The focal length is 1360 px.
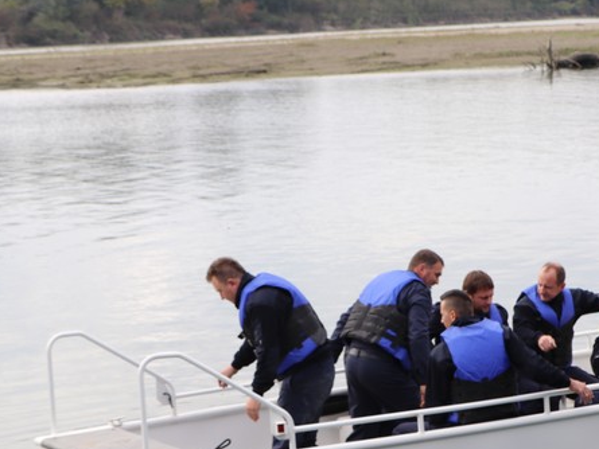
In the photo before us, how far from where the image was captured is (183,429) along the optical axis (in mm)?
8940

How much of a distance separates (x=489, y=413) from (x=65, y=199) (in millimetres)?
17506

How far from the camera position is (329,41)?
3162 inches

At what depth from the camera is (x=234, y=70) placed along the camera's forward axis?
5980 cm

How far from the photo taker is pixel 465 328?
27.4 feet

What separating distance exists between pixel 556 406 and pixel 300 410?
177 centimetres

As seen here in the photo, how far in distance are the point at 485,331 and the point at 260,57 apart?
5846 cm

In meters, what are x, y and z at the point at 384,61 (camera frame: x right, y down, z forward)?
(3.74, -7.21, 60.00)

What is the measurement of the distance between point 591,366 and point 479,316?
1.17 metres

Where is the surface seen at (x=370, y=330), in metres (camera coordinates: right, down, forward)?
(0.44, 0.65, 8.33)

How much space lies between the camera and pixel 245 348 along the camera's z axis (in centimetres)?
867

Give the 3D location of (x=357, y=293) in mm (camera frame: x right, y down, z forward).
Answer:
(659, 790, 15473)

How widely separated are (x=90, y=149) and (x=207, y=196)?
381 inches

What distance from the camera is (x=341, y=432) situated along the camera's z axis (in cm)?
915

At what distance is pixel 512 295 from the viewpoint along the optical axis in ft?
48.1

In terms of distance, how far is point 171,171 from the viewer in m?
28.2

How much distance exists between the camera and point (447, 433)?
7985 millimetres
